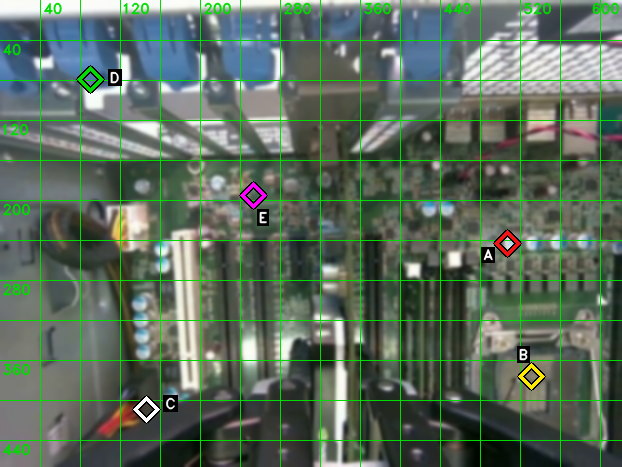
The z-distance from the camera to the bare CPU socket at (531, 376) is 0.220 metres.
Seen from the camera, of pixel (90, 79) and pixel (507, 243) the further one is pixel (507, 243).
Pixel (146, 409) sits 0.201 metres from the camera.
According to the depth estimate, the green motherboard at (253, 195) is 0.211 metres from the camera.
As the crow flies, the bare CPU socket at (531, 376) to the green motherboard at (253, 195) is 0.191 metres.
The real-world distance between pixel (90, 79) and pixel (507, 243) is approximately 0.208 metres.
